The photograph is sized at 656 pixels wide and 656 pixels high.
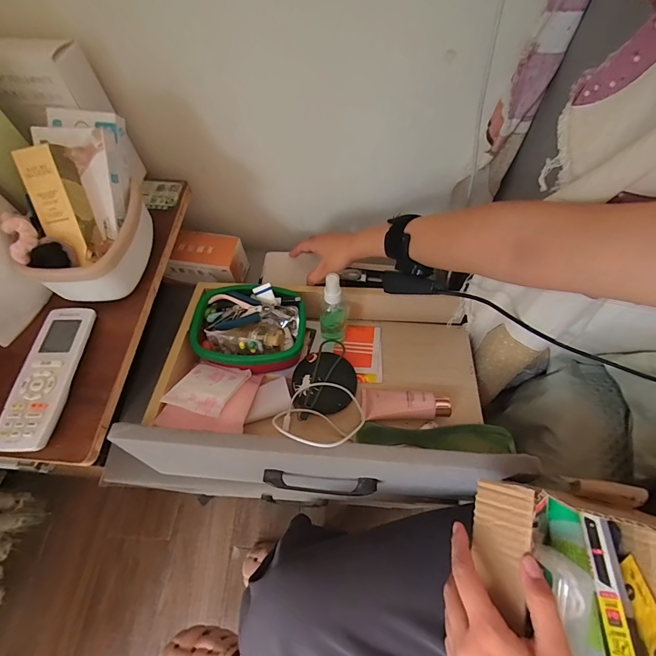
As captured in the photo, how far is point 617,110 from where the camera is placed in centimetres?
26.0

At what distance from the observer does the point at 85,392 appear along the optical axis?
390 mm

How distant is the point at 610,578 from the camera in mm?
283

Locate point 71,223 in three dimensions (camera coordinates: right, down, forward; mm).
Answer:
(-271, -110, 383)

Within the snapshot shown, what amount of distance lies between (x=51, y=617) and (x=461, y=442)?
976 millimetres

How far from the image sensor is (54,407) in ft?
1.20

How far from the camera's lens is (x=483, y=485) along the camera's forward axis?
0.31 meters

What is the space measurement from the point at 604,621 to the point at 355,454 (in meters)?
0.22

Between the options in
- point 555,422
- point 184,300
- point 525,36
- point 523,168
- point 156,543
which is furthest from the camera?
point 156,543

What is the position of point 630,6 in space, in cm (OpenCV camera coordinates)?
(20.2, -21.5, 24.2)

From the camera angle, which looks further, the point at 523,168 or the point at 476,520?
the point at 523,168

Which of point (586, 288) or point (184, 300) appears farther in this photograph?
point (184, 300)

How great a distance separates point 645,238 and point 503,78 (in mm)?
291

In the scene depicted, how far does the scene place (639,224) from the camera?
24.0 cm

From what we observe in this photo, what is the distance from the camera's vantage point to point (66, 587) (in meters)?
0.82

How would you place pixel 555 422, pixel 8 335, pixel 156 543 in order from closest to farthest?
1. pixel 8 335
2. pixel 555 422
3. pixel 156 543

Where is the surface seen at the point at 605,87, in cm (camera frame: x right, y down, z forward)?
(19.3, -16.7, 25.3)

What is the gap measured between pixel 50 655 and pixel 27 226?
3.056 ft

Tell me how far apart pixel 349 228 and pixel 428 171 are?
0.17 m

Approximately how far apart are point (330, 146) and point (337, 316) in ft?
0.92

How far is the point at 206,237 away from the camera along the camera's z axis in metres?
0.58

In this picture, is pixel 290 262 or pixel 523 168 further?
pixel 290 262

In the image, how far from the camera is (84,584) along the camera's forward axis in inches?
32.67
